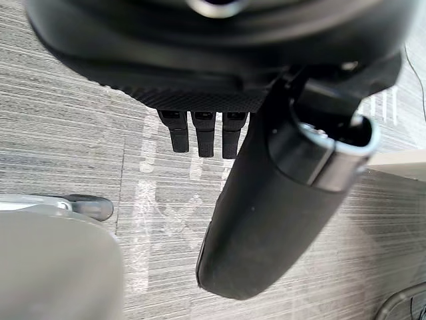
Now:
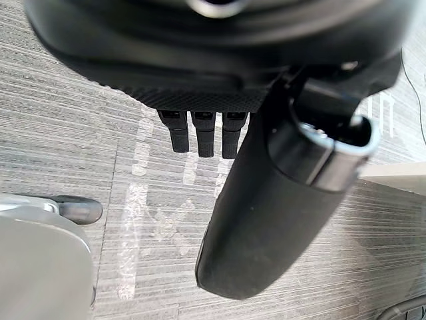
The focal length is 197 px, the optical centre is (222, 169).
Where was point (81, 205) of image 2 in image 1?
[92, 203]
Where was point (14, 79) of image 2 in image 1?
[20, 81]
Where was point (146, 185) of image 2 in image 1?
[154, 181]
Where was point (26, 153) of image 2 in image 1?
[36, 154]
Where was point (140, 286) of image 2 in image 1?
[152, 279]
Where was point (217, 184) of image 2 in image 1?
[223, 178]
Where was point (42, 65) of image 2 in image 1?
[47, 65]
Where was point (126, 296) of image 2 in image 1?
[139, 289]
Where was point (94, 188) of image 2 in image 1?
[104, 186]
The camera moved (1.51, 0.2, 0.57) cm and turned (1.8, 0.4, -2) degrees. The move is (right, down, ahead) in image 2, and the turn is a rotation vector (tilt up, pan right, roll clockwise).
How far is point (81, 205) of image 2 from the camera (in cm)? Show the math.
Match in image 1: (92, 203)
Lens distortion: small
With the camera's turn undone = (92, 203) rotated by (-1.8, -0.4, 2) degrees = (88, 205)
Parallax in x = 88 - 81 = 7 px, too small to triangulate
Estimated depth ≈ 49.6 cm
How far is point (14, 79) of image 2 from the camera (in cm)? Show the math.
Match in image 1: (20, 81)
Lens distortion: too large to triangulate
Estimated depth ≈ 44.0 cm
